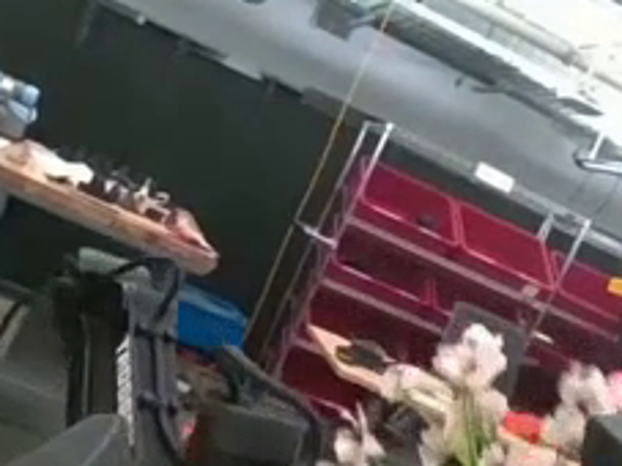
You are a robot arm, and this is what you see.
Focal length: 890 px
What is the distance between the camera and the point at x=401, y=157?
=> 462.2 cm
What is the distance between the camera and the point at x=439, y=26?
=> 508.2 cm
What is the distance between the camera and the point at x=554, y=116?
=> 516.6 cm
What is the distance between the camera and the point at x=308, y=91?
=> 501.1 cm
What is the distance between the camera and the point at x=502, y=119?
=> 517.5 cm
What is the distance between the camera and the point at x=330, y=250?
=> 411.6 cm
